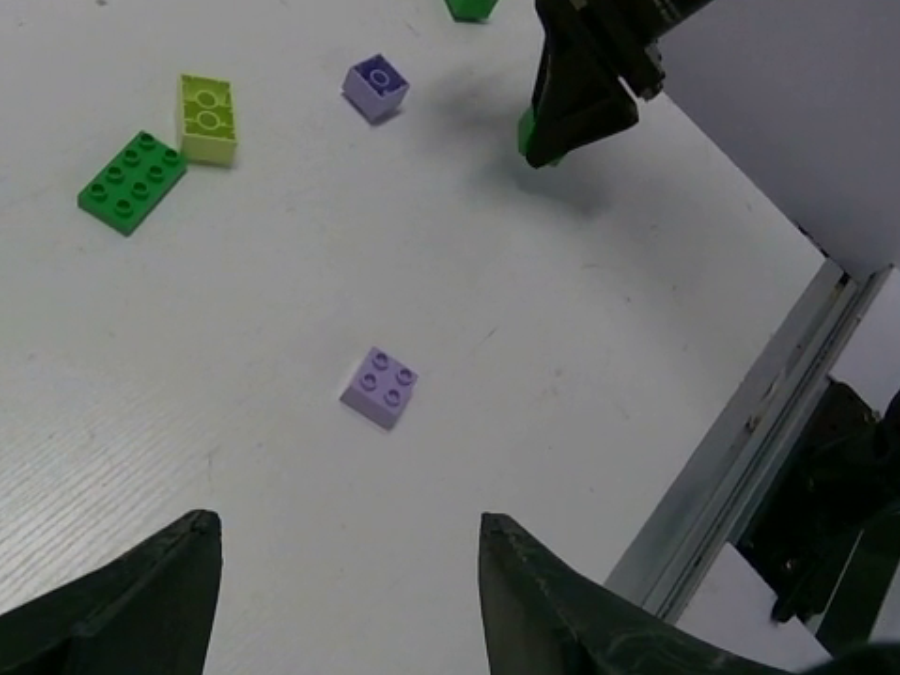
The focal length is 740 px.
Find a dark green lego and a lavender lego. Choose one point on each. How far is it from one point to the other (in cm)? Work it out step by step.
Dark green lego: at (134, 183), depth ≈ 41.3 cm
Lavender lego: at (380, 390), depth ≈ 41.3 cm
Gap across the image ≈ 18.1 cm
Depth gap = 41.3 - 41.3 = 0.0 cm
Straight-line distance = √(gap across the image² + depth gap²) = √(18.1² + 0.0²) = 18.1 cm
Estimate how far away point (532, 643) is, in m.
0.095
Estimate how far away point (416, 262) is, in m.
0.481
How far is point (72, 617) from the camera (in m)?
0.090
